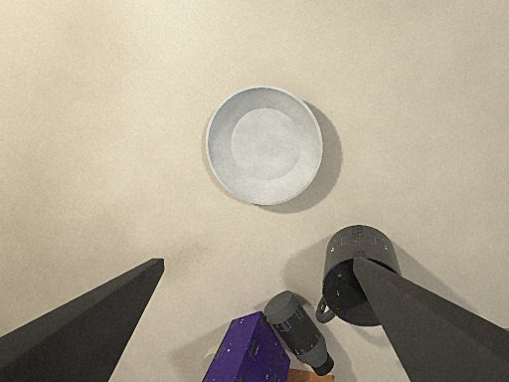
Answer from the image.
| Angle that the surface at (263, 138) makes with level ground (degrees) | 0° |
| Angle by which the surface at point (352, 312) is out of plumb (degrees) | 0° |
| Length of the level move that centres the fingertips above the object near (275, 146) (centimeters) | 5.8 centimetres |
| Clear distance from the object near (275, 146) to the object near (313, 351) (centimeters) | 12.7 centimetres |
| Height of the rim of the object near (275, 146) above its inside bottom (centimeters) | 1.9 centimetres |
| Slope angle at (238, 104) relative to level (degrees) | 39° |
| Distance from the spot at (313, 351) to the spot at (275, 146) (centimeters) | 26.6 centimetres |
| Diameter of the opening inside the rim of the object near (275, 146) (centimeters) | 13.5 centimetres |
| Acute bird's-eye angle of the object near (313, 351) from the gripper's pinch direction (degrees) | 54° |
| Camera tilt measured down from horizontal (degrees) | 67° |
